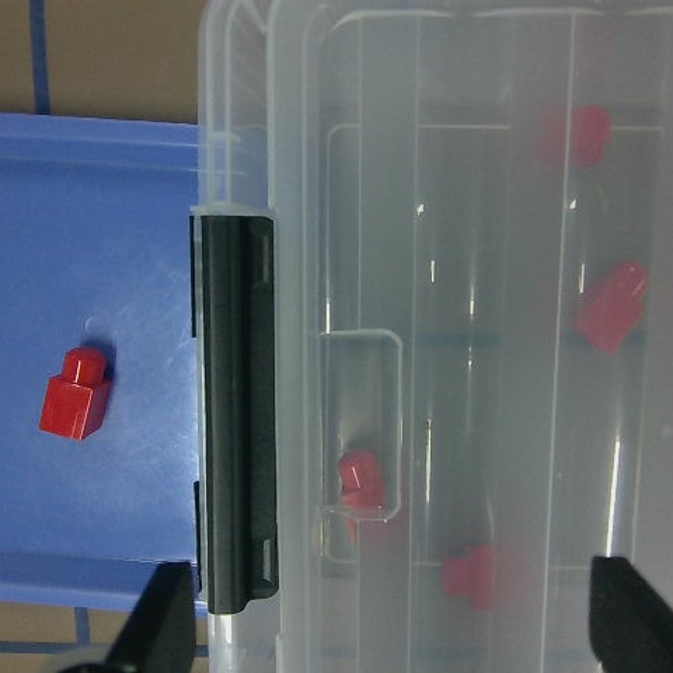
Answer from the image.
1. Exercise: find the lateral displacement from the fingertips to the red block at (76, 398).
18.6 centimetres left.
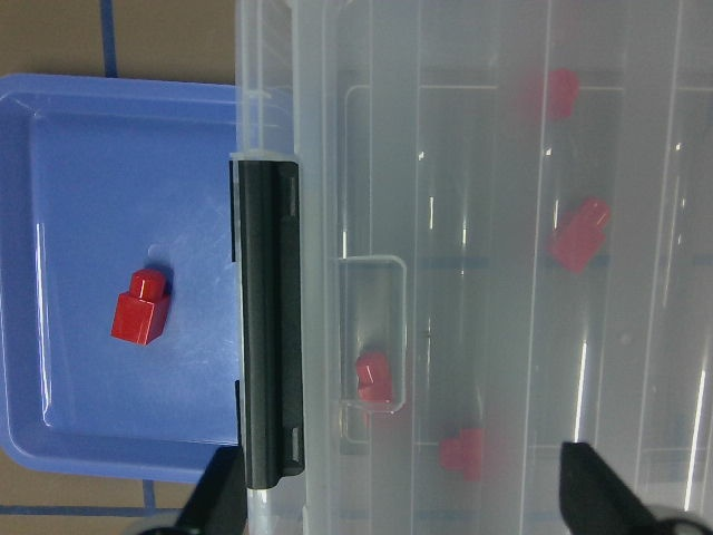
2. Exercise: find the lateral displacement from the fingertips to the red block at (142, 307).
19.0 centimetres left.
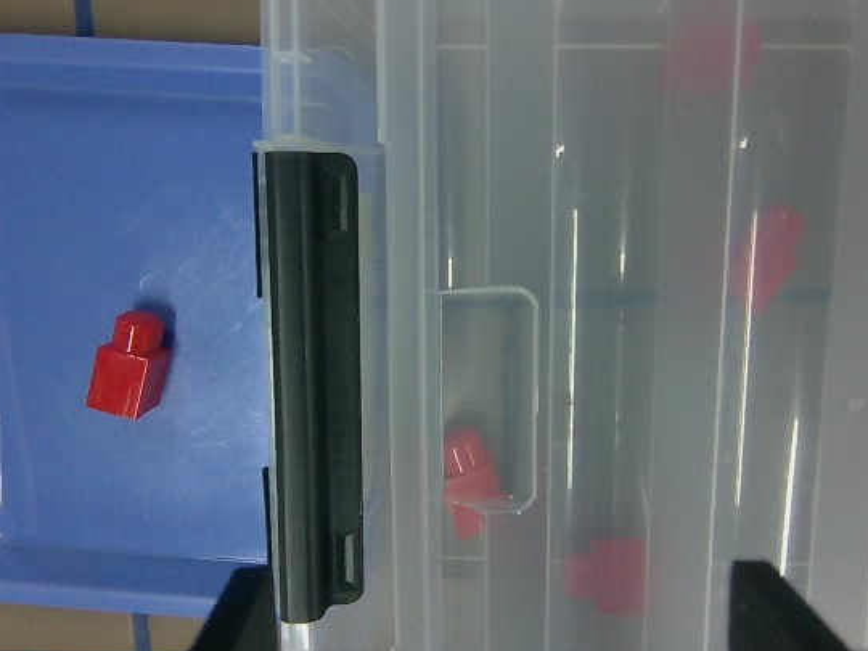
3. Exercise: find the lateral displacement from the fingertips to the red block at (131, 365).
18.9 centimetres left.
